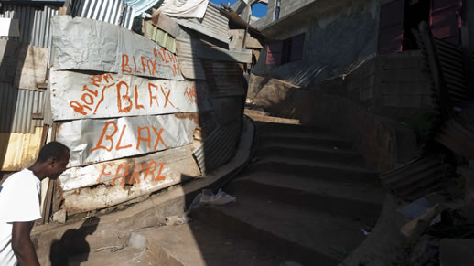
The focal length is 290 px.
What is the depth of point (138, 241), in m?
3.744
